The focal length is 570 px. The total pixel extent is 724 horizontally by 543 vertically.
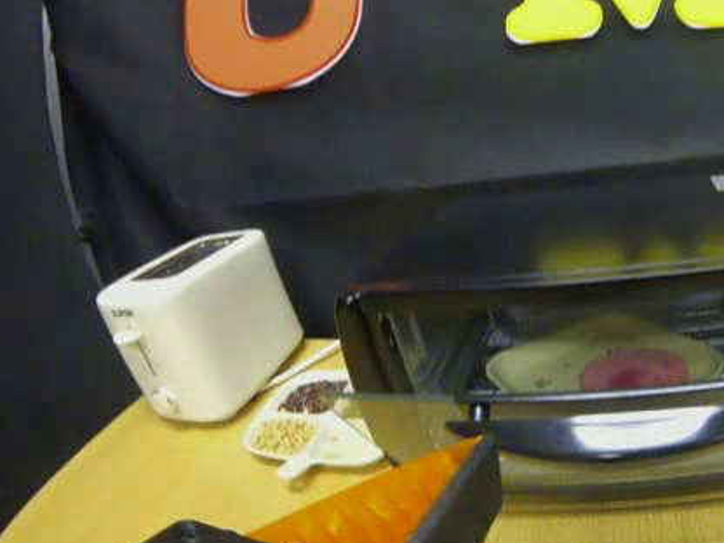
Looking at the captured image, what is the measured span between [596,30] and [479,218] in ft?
0.96

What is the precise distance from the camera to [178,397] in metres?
0.52

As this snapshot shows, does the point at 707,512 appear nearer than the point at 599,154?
Yes

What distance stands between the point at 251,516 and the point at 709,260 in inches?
15.41

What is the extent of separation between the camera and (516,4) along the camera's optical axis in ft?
1.68

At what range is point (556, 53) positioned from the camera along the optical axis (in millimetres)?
512

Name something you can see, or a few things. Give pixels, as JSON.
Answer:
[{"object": "plated red food", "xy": [634, 369]}]

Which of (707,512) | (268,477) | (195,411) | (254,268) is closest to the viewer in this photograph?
(707,512)

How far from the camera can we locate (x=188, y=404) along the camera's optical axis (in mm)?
522

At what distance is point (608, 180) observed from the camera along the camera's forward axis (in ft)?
1.76

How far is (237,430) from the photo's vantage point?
0.53 meters

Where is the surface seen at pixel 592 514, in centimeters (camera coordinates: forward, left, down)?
(31.0, -12.8, 18.3)

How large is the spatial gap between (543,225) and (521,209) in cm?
5.7

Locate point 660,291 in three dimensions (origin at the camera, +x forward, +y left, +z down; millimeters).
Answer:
(228, -135, 13)

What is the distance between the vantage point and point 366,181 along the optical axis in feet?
2.09

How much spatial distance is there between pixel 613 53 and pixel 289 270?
1.582ft

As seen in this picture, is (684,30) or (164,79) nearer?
(684,30)

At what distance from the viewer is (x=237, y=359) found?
54.9 centimetres
